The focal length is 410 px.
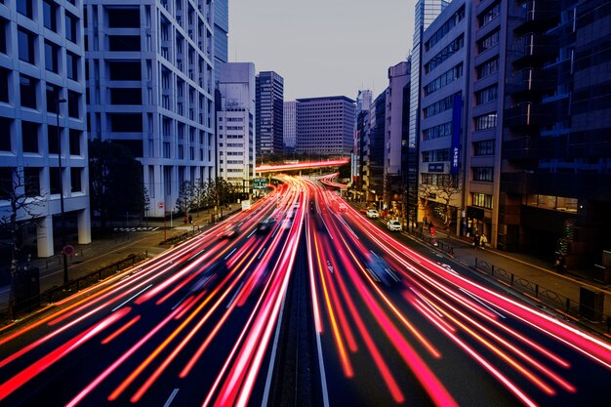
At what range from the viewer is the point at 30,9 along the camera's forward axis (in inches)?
1401

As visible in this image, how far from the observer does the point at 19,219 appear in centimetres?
3225

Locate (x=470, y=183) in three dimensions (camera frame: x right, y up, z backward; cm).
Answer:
(2001, 248, -4906)

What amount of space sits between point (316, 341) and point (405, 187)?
6225cm

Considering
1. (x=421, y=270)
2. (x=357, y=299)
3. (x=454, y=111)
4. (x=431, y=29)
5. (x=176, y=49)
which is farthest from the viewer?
(x=176, y=49)

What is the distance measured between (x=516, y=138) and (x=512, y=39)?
9850 millimetres

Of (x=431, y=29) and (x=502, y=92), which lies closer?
(x=502, y=92)

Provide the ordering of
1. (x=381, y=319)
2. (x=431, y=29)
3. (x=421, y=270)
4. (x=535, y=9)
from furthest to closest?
(x=431, y=29), (x=535, y=9), (x=421, y=270), (x=381, y=319)

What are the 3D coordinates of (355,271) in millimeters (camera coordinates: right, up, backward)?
(3775, -5132, -30469)

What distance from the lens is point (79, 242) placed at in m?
43.2

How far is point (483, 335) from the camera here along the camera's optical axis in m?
17.8

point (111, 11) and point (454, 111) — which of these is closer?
point (454, 111)

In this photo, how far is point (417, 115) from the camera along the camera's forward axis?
6981 cm

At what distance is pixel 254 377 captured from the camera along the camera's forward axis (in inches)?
539

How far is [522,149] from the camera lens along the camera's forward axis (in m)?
38.3

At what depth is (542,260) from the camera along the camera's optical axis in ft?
118

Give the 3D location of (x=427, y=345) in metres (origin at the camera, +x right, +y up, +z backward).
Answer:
(4.99, -5.82, -16.67)

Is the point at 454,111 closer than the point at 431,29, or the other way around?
the point at 454,111

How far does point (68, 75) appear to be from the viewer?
41219mm

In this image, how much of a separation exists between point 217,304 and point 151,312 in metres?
3.32

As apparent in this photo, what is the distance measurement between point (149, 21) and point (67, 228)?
35.8m

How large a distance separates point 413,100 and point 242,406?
227 ft

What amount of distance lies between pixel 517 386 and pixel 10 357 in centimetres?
1831
